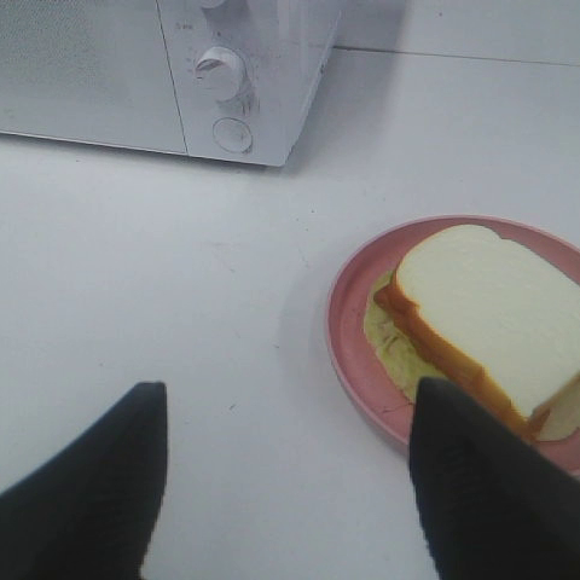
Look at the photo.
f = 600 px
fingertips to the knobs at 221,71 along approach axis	384 millimetres
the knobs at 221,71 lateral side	left
